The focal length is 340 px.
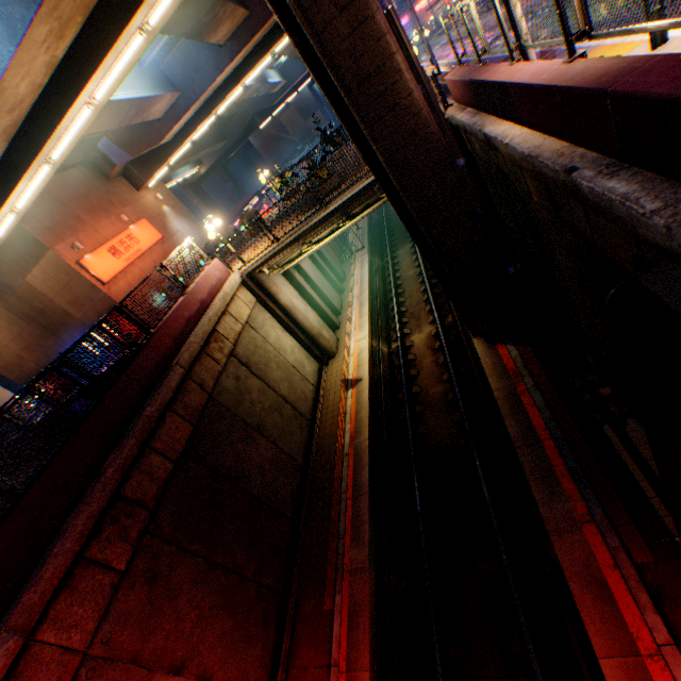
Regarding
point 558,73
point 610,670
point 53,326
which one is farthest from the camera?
point 53,326

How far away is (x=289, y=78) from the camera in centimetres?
4372

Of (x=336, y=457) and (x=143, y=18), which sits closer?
(x=143, y=18)

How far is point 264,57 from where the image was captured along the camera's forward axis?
1880 centimetres

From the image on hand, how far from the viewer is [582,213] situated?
4809 millimetres

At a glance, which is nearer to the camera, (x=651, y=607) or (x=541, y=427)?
(x=651, y=607)

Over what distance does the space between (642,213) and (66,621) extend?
9.92m

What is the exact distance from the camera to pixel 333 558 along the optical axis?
384 inches

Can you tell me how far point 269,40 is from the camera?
1834 cm

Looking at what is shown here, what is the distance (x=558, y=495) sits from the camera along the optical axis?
24.6 ft

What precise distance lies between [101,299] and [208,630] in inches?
682

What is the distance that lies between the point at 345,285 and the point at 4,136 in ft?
55.2

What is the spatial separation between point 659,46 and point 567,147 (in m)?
3.04

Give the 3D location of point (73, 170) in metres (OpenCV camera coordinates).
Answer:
(-15.73, -10.02, 20.09)

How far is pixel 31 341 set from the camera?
68.5ft

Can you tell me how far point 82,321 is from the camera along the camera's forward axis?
19.7 metres

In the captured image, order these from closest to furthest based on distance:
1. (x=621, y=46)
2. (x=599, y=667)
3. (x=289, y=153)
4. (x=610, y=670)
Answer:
(x=610, y=670)
(x=599, y=667)
(x=621, y=46)
(x=289, y=153)

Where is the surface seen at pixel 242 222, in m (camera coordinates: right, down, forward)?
(-5.27, -6.30, 18.23)

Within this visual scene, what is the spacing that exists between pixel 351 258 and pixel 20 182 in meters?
19.0

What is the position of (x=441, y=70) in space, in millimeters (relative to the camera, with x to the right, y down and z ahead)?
(5943, -15943, 20125)

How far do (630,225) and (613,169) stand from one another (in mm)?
845

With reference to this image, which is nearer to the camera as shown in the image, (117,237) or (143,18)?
(143,18)

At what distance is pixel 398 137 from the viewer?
26.3ft
